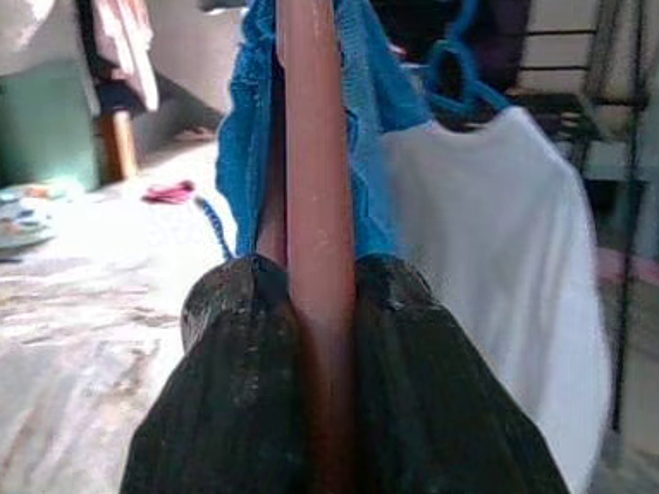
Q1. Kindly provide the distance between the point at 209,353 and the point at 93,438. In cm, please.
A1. 129.5 centimeters

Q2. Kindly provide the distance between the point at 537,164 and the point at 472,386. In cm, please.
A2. 57.9 centimeters

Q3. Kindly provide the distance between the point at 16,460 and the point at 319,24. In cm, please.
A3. 128.6 centimeters

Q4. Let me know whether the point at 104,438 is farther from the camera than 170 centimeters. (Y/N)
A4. N

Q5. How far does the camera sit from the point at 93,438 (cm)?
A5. 124.4 centimeters

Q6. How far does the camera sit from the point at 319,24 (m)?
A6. 0.111 meters

